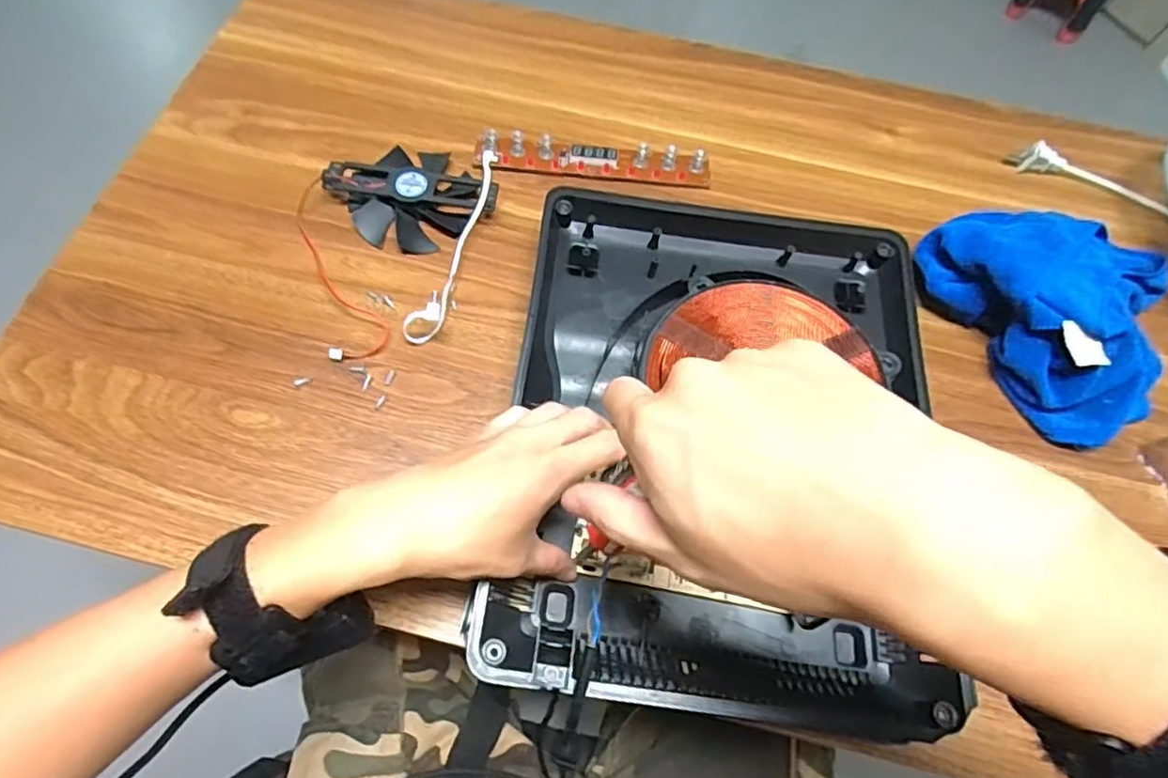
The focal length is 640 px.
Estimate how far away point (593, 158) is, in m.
0.553
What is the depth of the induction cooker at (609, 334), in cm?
43.1
